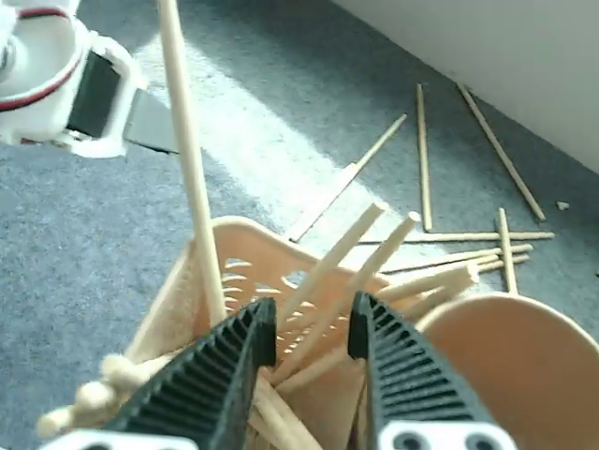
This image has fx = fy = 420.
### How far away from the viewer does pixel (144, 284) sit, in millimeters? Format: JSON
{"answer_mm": 315}

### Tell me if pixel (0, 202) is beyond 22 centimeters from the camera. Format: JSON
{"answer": true}

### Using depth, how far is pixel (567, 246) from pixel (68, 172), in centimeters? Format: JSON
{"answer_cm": 42.2}

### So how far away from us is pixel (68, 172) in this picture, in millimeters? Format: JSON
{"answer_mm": 361}

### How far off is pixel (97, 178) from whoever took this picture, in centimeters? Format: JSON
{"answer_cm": 35.9}

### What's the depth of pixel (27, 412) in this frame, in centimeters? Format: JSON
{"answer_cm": 27.0}

